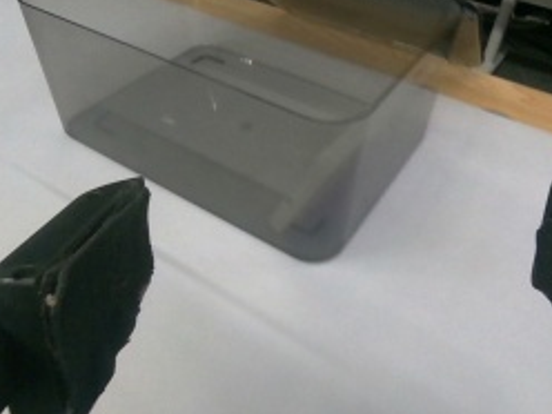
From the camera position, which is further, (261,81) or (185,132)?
(261,81)

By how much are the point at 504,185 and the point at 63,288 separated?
314mm

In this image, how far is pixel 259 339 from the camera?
0.789 feet

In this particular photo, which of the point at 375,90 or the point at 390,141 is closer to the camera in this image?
the point at 390,141

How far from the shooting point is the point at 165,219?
29.2cm

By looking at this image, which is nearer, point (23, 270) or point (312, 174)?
point (23, 270)

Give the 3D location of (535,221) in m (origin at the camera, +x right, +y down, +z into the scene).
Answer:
(0.164, 0.009, 0.299)

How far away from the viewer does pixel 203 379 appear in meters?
0.226

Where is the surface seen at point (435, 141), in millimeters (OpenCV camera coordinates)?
(118, -49, 351)

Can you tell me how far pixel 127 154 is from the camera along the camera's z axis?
31.0 cm

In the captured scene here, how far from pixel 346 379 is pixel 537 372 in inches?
3.67

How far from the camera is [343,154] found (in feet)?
0.723

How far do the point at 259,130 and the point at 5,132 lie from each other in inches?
8.69

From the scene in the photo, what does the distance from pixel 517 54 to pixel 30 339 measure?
2.015 m

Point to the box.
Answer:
(232, 83)

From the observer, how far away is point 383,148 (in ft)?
0.849

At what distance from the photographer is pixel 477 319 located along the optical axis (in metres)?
0.250

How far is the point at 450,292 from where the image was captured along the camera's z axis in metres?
0.261
